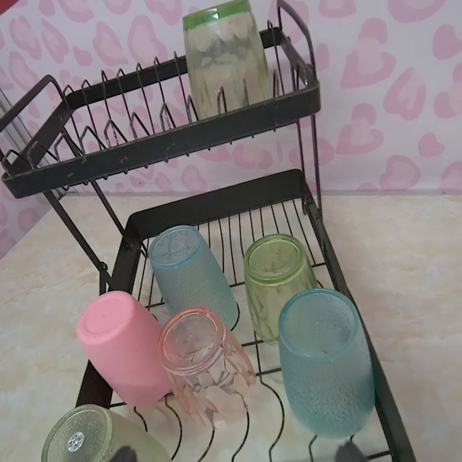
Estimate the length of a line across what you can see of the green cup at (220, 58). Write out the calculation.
Real size ≈ 7.0 cm
Endpoints: (187, 68), (262, 46)
Size in the image = √((262 − 187)² + (68 − 46)²) = 78 px
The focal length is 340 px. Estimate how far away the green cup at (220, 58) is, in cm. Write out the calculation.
Distance from the camera = focal length × real size ÷ size in the image = 340 × 7.0 ÷ 78 = 30.5 cm
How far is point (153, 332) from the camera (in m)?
0.339
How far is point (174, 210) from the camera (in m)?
0.547
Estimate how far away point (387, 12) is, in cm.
41.4
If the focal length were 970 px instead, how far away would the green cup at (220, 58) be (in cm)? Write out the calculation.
Distance from the camera = focal length × real size ÷ size in the image = 970 × 7.0 ÷ 78 = 87.1 cm
